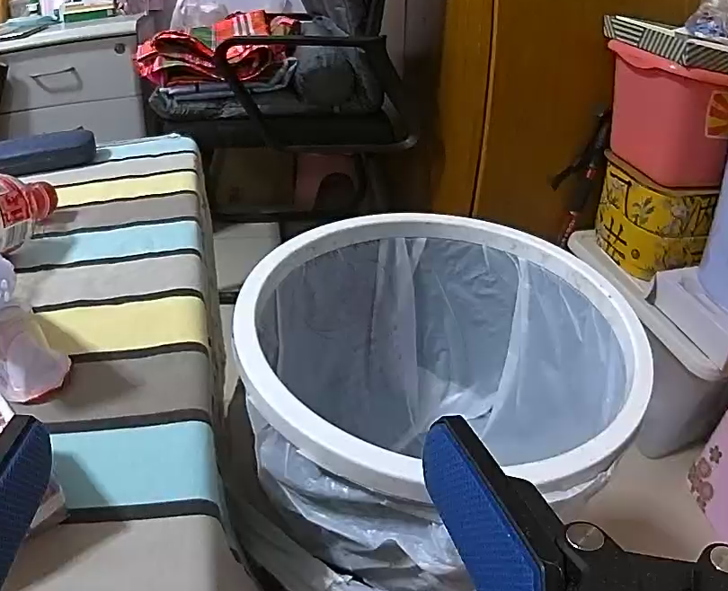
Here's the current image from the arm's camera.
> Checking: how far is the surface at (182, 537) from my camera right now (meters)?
0.185
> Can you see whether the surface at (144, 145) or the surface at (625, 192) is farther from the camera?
surface at (625, 192)
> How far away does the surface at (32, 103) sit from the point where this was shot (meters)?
0.967
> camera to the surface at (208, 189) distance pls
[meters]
1.447
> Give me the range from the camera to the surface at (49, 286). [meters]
0.311
